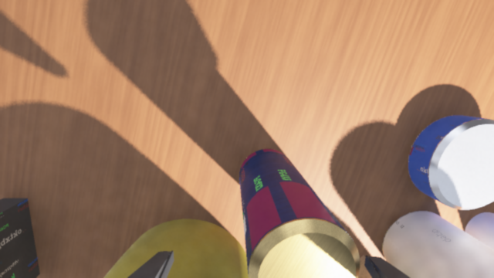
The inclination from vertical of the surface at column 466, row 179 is 90 degrees.
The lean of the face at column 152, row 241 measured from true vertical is 6 degrees.
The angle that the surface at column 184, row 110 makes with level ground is 0 degrees.
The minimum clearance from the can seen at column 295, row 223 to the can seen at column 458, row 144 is 11 cm.
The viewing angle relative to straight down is 13 degrees.
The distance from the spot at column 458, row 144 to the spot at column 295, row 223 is 19 cm.
